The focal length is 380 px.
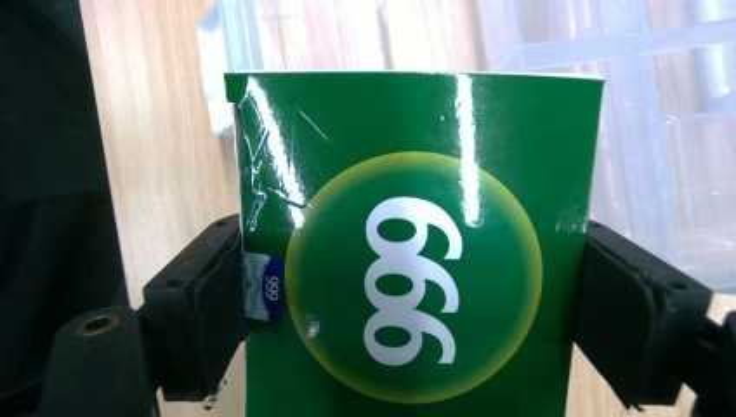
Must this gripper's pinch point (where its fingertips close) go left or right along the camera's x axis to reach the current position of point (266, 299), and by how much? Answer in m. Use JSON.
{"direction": "left", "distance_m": 0.031}

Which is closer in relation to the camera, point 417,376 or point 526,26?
point 417,376

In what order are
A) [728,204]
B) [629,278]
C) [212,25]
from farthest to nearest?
[728,204]
[212,25]
[629,278]

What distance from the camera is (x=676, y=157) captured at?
29.2 cm

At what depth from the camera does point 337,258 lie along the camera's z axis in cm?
8.0

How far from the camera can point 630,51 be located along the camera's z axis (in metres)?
0.291

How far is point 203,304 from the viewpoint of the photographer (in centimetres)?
6.7

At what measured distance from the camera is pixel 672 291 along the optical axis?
62 mm

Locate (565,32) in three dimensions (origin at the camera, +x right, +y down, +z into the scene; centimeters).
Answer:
(15.2, -13.6, 28.8)

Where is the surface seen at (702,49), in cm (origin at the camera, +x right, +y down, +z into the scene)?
(26.2, -12.4, 29.4)

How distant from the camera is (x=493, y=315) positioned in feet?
0.266

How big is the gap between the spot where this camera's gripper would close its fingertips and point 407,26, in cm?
22.3

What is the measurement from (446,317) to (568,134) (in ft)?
0.148

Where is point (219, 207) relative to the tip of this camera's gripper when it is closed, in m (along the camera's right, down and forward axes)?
(-0.117, -0.007, 0.163)

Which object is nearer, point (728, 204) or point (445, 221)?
point (445, 221)

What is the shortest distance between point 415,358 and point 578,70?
29.2cm

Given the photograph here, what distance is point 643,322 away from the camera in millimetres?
65

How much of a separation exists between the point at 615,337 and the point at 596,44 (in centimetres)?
29.6

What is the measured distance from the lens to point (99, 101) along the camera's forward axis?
271mm

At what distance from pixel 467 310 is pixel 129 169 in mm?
277

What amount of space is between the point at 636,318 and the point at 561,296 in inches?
0.61

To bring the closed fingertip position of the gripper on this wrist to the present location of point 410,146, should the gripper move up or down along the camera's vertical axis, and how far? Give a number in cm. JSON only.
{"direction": "up", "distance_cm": 1.9}

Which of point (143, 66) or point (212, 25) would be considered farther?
point (143, 66)

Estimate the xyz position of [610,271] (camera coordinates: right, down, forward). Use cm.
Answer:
(4.7, 1.2, 7.3)

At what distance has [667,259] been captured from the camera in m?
0.292

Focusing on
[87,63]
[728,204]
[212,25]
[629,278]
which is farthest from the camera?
[87,63]

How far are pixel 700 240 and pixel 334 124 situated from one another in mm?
347
